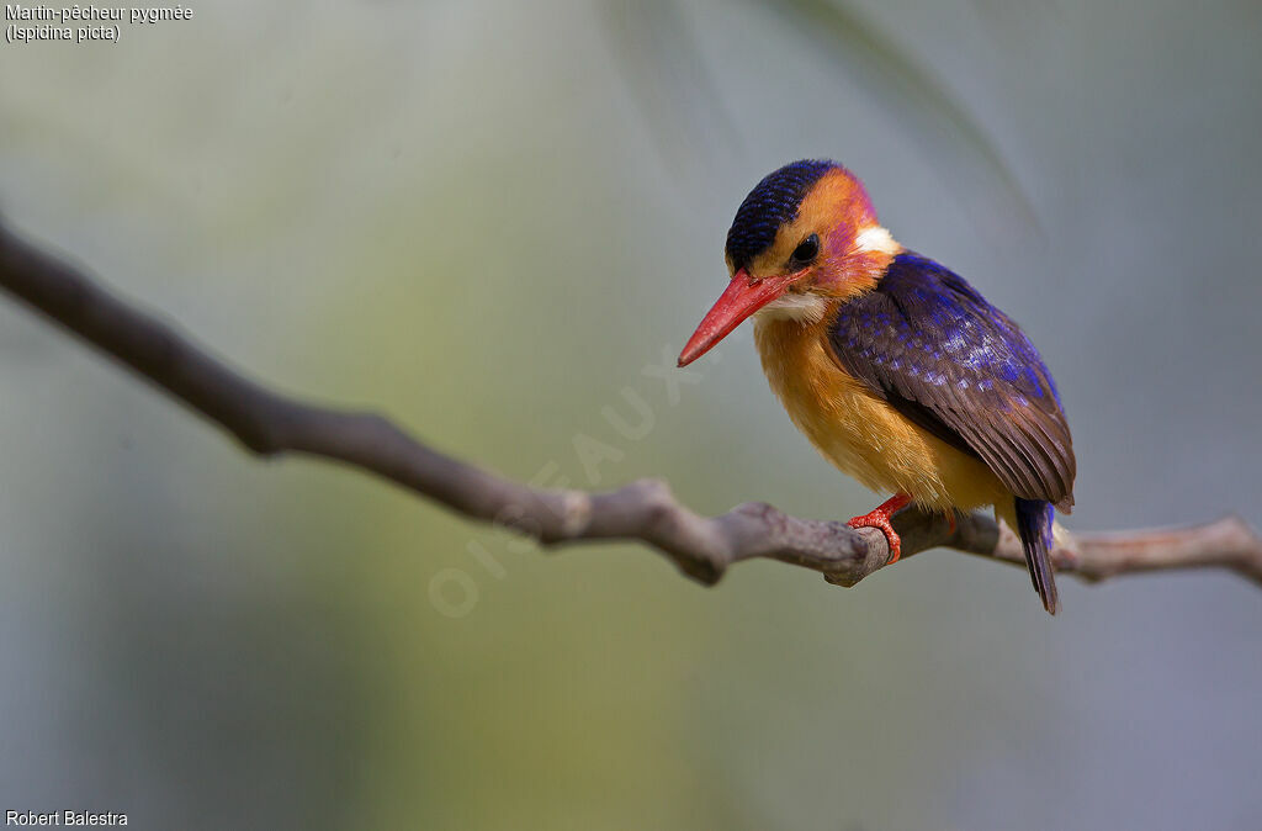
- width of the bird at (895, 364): 4 cm
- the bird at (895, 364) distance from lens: 31 cm
